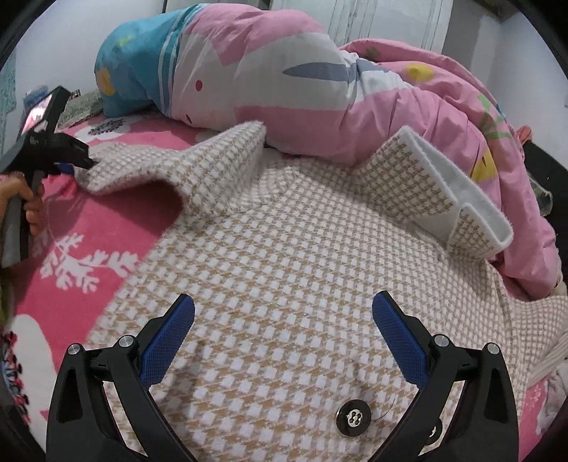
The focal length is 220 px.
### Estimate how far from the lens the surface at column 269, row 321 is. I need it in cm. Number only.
14.4

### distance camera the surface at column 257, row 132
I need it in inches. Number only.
10.1

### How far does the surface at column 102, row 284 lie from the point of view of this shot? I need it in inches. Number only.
5.7

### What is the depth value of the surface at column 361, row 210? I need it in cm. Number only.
27.4

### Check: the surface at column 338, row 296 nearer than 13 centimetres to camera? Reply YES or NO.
NO.

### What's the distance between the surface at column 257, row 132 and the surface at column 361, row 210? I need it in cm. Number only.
16.7

